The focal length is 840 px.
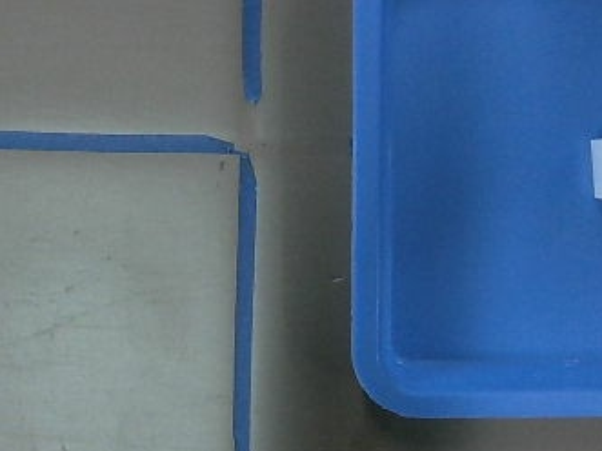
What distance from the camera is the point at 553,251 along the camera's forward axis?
1.585ft

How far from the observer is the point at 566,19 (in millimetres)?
472

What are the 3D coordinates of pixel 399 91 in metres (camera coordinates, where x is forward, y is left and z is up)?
(0.472, -0.053, 0.072)

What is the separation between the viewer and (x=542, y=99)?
1.560 feet

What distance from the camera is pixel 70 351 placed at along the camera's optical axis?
0.479m

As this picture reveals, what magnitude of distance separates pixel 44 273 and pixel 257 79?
0.163 m

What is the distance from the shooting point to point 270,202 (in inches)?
18.78

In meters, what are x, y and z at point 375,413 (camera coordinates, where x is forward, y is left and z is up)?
(0.489, -0.043, -0.110)

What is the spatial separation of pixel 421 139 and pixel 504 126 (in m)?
0.046

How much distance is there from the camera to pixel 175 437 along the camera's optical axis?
48.5cm

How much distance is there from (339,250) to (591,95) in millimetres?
159

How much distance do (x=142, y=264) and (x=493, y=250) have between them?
0.198m

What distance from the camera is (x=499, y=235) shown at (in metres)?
0.481

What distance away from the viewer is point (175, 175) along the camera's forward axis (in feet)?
1.552

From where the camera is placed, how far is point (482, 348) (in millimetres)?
486

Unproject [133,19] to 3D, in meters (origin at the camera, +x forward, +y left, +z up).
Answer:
(0.466, 0.092, 0.113)

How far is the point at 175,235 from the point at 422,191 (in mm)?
140

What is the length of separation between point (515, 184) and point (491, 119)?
0.126ft
